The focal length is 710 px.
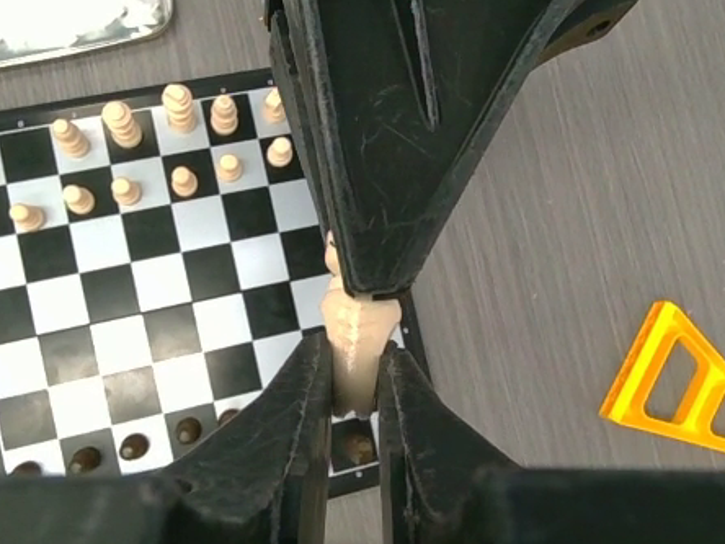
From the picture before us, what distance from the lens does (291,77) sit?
0.164 metres

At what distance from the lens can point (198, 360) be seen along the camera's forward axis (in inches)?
17.51

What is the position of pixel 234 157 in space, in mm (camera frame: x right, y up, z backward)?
(-79, 70, -436)

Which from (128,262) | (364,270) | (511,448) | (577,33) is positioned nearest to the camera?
(364,270)

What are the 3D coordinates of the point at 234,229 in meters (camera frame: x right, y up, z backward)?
(-0.083, 0.027, -0.456)

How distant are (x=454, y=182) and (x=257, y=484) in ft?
0.278

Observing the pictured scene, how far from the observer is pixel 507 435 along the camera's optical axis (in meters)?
0.491

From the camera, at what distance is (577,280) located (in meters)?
0.512

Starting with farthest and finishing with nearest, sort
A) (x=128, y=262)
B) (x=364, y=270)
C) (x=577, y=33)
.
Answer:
(x=128, y=262) > (x=577, y=33) > (x=364, y=270)

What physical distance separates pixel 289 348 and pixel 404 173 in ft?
1.071

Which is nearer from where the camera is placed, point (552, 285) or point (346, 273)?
point (346, 273)

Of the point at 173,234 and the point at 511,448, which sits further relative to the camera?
the point at 511,448

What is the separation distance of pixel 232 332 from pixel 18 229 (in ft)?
0.475

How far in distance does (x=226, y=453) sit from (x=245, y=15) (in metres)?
0.453

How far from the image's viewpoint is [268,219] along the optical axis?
46.1 cm

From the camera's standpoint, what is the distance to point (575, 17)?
0.183 metres

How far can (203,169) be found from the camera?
456 millimetres

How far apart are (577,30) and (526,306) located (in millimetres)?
333

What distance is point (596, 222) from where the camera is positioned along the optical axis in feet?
1.702

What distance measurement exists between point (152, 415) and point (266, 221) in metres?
0.141

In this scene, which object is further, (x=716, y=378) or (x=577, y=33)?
(x=716, y=378)

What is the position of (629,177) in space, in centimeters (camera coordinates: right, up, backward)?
(20.0, 7.1, -52.7)

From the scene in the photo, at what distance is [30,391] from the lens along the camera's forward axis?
427 mm
